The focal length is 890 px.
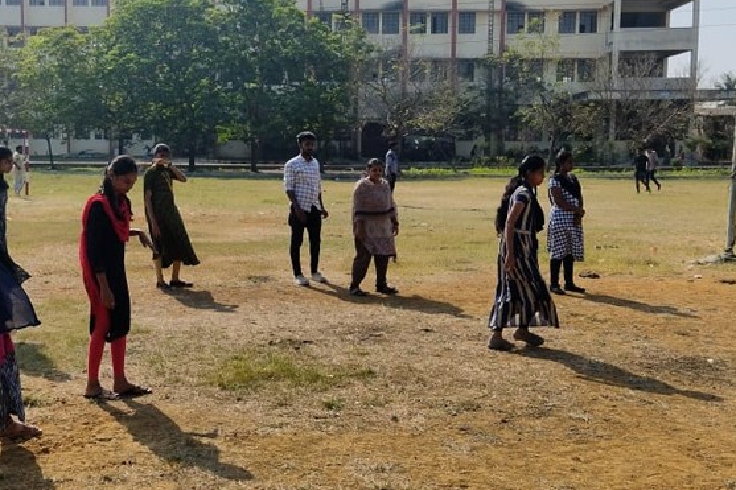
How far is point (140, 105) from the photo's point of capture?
41924 millimetres

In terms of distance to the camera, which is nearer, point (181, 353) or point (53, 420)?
point (53, 420)

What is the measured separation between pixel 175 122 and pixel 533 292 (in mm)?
36600

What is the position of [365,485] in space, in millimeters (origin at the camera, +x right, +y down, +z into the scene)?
(-14, 1269, 4687)

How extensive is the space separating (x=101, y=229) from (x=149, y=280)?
18.4 feet

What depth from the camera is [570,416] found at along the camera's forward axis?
593 centimetres

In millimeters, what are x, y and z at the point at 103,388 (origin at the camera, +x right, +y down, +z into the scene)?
(-1887, 1029, 6352)

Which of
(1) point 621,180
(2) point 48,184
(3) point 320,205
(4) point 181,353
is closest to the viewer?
(4) point 181,353

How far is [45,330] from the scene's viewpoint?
8371 millimetres

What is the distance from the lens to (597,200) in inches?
1037

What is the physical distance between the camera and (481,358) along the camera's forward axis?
24.4 ft

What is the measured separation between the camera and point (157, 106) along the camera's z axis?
41922 mm

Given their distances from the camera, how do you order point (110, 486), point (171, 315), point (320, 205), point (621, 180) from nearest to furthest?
point (110, 486) → point (171, 315) → point (320, 205) → point (621, 180)

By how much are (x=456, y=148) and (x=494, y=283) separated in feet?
146

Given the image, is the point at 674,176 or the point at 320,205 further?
the point at 674,176

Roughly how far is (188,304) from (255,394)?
12.1 ft

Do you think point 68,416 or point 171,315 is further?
point 171,315

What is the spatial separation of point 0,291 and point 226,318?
414 cm

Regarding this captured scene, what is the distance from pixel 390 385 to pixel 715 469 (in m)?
2.45

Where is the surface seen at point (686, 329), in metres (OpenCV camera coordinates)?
(3.14, 0.83, 8.77)

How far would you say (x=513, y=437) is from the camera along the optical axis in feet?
18.0

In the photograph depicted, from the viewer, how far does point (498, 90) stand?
5202cm

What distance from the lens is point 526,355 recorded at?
7.56 m
